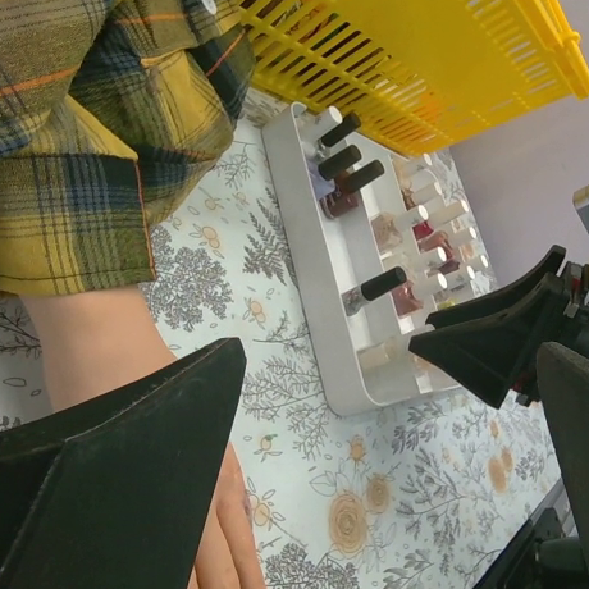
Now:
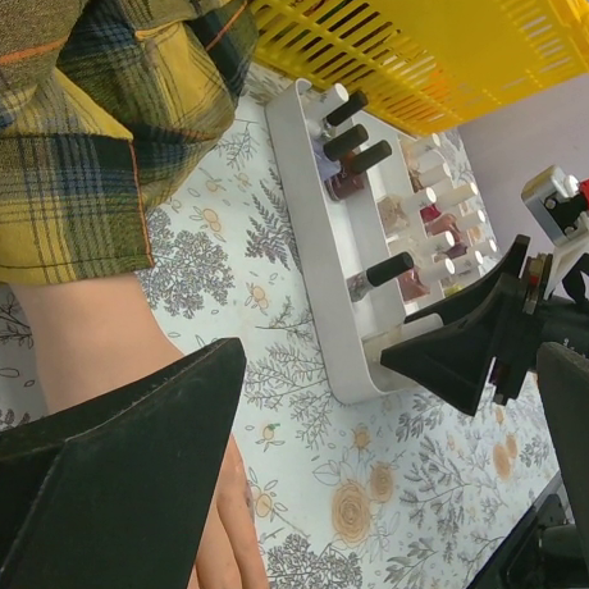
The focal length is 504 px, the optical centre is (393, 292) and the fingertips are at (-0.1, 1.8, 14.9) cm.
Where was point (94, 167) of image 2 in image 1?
[101, 184]
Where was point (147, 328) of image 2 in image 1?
[150, 338]
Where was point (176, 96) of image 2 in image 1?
[178, 119]
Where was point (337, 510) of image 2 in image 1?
[333, 520]
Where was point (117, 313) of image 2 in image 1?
[121, 323]
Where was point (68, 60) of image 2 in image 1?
[78, 86]
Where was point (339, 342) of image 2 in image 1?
[335, 355]
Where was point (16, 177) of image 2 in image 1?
[29, 194]
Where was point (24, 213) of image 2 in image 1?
[37, 227]
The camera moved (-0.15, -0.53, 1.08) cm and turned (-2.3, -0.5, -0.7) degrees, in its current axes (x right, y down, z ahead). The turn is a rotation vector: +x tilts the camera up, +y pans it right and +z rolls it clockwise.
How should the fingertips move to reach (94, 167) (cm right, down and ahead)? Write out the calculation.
In image 1: (101, 184)
Lens distortion: small
With the camera's turn undone = (101, 184) rotated by (2.3, 0.5, 0.7) degrees = (106, 160)
Shift in x = 106 − 94 = 12 px
Pixels from centre = 106 − 393 = -287 px
Depth = (focal length × move right − pixels from centre × move ahead) ÷ shift = (504 × (-0.15) − (-287) × 1.08) ÷ 12 = (-75.6 − (-309.96)) ÷ 12 = 234.36 ÷ 12 = 19.5 cm
Right of the camera = (x − centre x) × depth ÷ focal length = (94 − 393) × 19.5 ÷ 504 = -11.6 cm
Down from the camera = (y − centre y) × depth ÷ focal length = (167 − 292) × 19.5 ÷ 504 = -4.8 cm
From the fingertips = (right, down, depth) − fingertips = (-11.6, -4.8, 19.5) − (-0.1, 1.8, 14.9) = (-11.5, -6.6, 4.6) cm
Is that point where the fingertips would close? no
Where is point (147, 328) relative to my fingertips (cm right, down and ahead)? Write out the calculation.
In image 1: (150, 338)
Lens distortion: small
With the camera's turn undone = (150, 338) rotated by (2.3, 0.5, 0.7) degrees = (156, 315)
Shift in y = 315 − 328 = -13 px
Pixels from centre = 315 − 292 = 23 px
Depth = (focal length × move down − pixels from centre × move ahead) ÷ shift = (504 × (-0.53) − 23 × 1.08) ÷ (-13) = (-267.12 − 24.84) ÷ (-13) = -291.96 ÷ (-13) = 22.5 cm
Right of the camera = (x − centre x) × depth ÷ focal length = (147 − 393) × 22.5 ÷ 504 = -11.0 cm
Down from the camera = (y − centre y) × depth ÷ focal length = (328 − 292) × 22.5 ÷ 504 = 1.6 cm
From the fingertips = (right, down, depth) − fingertips = (-11.0, 1.6, 22.5) − (-0.1, 1.8, 14.9) = (-10.9, -0.2, 7.6) cm
Is that point where the fingertips would close? no
